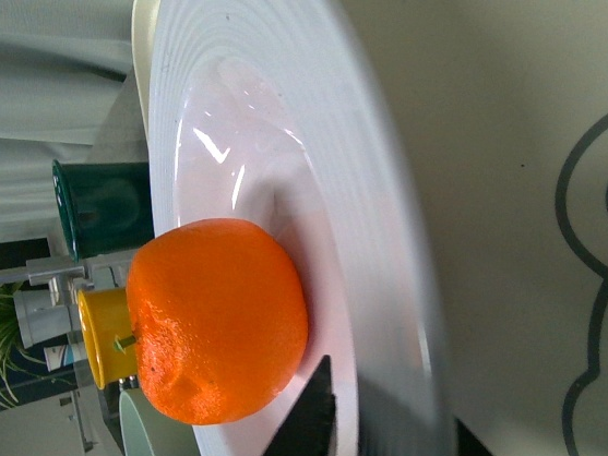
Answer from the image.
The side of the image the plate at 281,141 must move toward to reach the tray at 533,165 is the right.
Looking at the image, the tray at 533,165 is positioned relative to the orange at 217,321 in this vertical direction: up.
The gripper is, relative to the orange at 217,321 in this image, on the right.
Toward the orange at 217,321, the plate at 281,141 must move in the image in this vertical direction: down.
